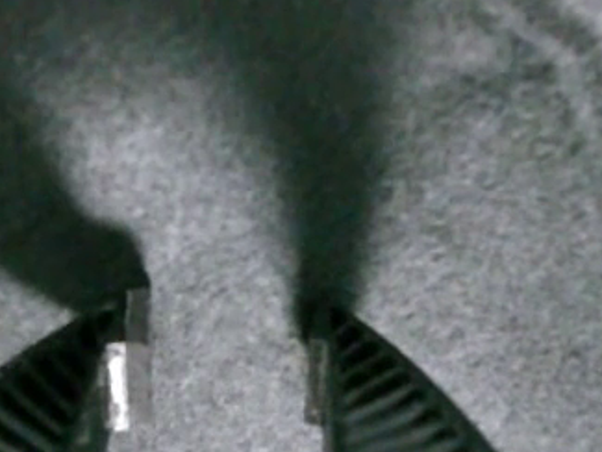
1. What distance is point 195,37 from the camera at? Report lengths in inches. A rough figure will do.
Depth: 5 in.
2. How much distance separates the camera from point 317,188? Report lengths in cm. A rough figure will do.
Point 317,188 sits about 13 cm away.
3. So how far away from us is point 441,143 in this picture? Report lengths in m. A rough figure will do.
That's 0.13 m.
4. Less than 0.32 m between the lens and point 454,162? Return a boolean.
true
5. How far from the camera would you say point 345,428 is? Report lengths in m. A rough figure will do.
About 0.11 m from the camera.
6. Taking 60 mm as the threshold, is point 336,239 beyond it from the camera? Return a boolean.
true
